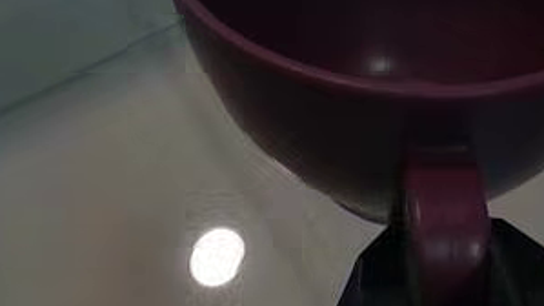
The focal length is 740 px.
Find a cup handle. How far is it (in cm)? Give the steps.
Pixel: (446, 215)
Edges: (408, 244), (488, 244)
Size in pixels = 488 - 408 = 80 px
True size ~ 1.0 cm
Depth = focal length * true size / size in pixels = 740 * 1.0 / 80 = 9.2 cm
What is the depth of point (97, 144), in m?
0.812
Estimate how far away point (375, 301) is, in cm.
8.4
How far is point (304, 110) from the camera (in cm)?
10.8
